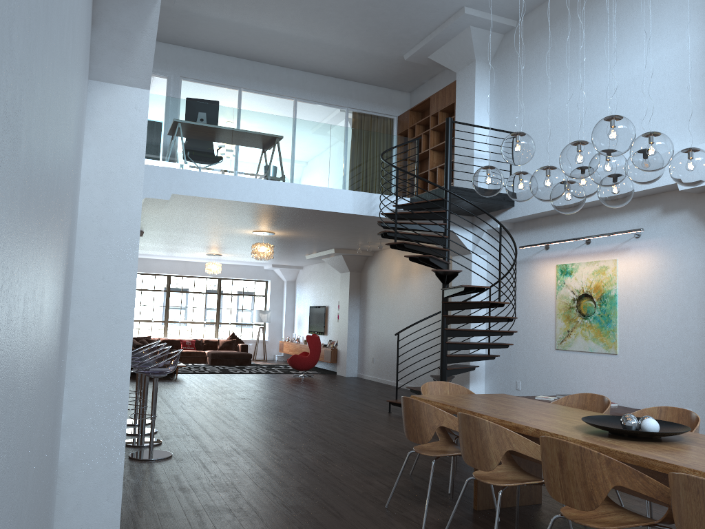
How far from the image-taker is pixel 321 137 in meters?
9.32

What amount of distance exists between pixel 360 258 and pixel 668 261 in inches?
331

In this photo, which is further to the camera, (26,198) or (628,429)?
(628,429)

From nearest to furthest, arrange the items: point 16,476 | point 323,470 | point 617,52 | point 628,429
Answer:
point 16,476 → point 628,429 → point 323,470 → point 617,52

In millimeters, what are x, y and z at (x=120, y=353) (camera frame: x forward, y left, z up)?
(3096, 1175, -452)

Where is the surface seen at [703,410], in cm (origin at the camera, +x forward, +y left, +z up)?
(653, -376, -156)

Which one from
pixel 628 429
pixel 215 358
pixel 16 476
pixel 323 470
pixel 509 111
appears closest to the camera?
pixel 16 476

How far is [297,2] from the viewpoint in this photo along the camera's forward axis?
9.67 metres

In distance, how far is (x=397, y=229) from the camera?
8991 mm

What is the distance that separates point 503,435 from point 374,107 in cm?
1042

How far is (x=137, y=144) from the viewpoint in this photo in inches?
126

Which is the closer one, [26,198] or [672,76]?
[26,198]

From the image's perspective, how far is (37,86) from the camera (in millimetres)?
785

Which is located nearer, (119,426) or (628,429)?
(119,426)

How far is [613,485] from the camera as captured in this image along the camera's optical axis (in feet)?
9.01

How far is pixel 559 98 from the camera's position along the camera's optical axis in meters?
8.94

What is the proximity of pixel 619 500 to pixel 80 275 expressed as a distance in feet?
13.8

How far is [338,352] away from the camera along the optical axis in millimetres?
15277

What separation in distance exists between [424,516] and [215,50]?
990 centimetres

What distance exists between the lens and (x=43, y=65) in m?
0.84

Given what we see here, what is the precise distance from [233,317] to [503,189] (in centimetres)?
1184

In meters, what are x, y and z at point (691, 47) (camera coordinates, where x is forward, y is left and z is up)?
(6.98, -3.88, 2.48)

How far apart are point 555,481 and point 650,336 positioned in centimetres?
494
